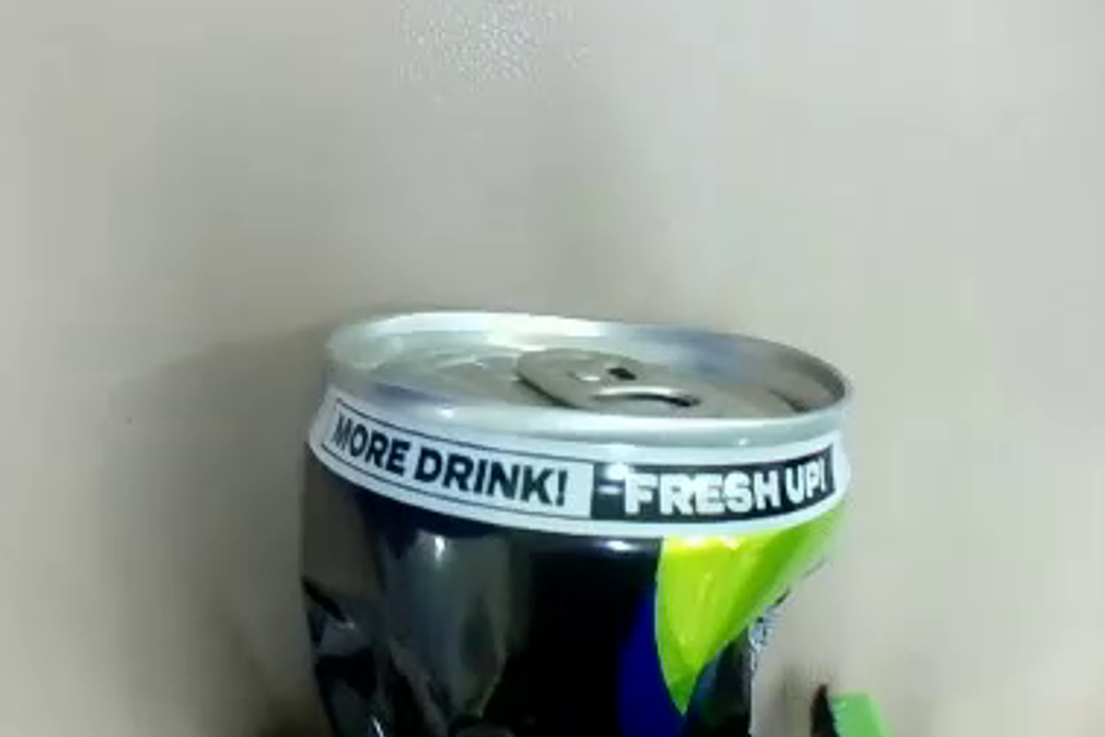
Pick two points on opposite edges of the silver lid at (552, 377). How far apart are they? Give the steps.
Physical span ~ 5.3 cm
Endpoints: (330, 358), (840, 403)
Apparent span = sqrt((840 - 330)**2 + (403 - 358)**2) = 512 px
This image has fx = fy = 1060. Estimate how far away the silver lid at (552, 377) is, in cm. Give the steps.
Depth = focal length * physical span / apparent span = 1060 * 5.3 / 512 = 11.0 cm
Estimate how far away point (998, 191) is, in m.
0.134
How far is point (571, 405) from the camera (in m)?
0.097
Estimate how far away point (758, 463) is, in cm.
9.4
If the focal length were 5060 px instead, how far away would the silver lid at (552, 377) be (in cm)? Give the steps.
Depth = focal length * physical span / apparent span = 5060 * 5.3 / 512 = 52.4 cm
